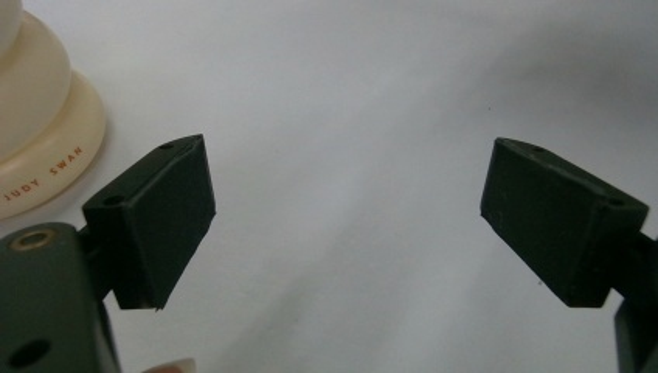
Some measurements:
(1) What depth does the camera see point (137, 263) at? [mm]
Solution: 69 millimeters
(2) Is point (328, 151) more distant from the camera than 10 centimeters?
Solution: yes
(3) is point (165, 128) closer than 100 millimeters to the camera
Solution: no
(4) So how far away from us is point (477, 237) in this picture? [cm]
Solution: 17.3 centimeters
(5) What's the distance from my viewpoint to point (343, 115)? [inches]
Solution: 8.4 inches
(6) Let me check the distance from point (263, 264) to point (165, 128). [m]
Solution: 0.109 meters
